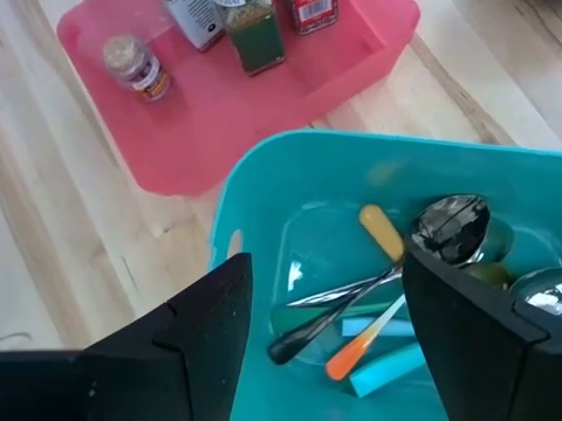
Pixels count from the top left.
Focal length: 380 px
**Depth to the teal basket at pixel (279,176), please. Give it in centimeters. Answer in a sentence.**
The range from the camera to the teal basket at pixel (279,176) is 26.6 centimeters.

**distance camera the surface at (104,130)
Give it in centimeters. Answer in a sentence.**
The z-distance from the camera to the surface at (104,130) is 38.2 centimeters.

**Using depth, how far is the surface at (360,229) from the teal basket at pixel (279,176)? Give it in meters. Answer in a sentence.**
The actual distance between the surface at (360,229) and the teal basket at pixel (279,176) is close to 0.097 meters.

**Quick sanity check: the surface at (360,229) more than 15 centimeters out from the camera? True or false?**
true

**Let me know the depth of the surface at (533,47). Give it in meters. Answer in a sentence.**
The distance from the camera to the surface at (533,47) is 0.328 meters.

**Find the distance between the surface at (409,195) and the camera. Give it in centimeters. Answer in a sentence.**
The surface at (409,195) has a depth from the camera of 28.8 centimeters.

